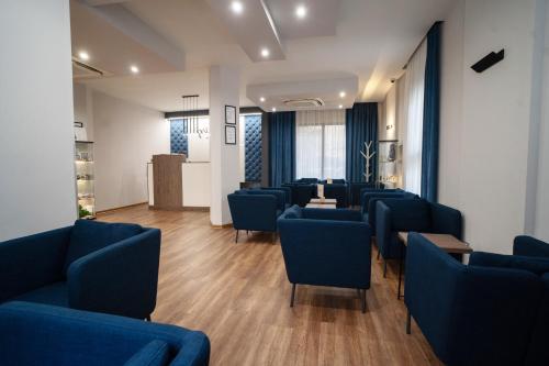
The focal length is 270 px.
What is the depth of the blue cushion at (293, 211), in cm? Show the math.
Edges: (282, 215), (301, 215)
Real size ~ 19.7 cm
Size in pixels = 301 - 282 = 19 px
Depth = focal length * real size / size in pixels = 270 * 19.7 / 19 = 279.9 cm
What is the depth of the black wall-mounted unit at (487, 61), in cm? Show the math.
Edges: (472, 70), (504, 50)
Real size ~ 33.8 cm
Size in pixels = sqrt((504 - 472)**2 + (70 - 50)**2) = 38 px
Depth = focal length * real size / size in pixels = 270 * 33.8 / 38 = 240.2 cm
